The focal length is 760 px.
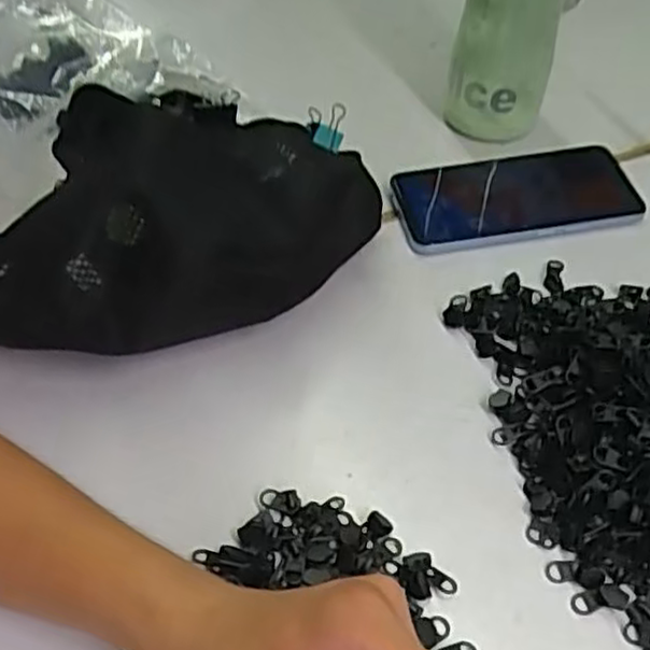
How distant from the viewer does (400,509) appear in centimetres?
38.0

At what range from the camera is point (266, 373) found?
440 millimetres

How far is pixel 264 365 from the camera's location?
444 mm

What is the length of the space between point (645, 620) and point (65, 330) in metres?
0.319

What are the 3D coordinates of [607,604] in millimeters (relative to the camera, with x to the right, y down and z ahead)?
(134, 133, 349)

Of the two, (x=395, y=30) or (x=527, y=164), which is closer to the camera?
(x=527, y=164)

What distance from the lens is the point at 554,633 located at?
0.345 m

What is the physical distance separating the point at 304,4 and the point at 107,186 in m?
0.384

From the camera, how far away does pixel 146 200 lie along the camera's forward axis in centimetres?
38.4

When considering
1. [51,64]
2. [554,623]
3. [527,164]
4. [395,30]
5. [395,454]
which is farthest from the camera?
[395,30]

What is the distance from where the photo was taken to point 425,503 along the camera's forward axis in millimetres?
384

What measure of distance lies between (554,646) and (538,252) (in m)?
0.251

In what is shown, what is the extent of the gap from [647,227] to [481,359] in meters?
0.167

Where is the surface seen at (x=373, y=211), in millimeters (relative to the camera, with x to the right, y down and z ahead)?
(29, -66, 458)

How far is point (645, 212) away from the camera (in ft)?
1.704

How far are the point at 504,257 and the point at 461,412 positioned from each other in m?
0.119

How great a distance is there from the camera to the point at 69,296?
38.2 centimetres

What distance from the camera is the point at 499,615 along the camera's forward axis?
34.8 centimetres

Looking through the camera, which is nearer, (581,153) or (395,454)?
(395,454)

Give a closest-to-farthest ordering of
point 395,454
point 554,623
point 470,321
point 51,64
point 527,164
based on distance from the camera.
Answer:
point 554,623
point 395,454
point 470,321
point 527,164
point 51,64

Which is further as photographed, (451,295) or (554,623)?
(451,295)

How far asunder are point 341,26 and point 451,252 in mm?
272

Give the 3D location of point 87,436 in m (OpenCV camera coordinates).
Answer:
(-0.127, 0.060, 0.398)
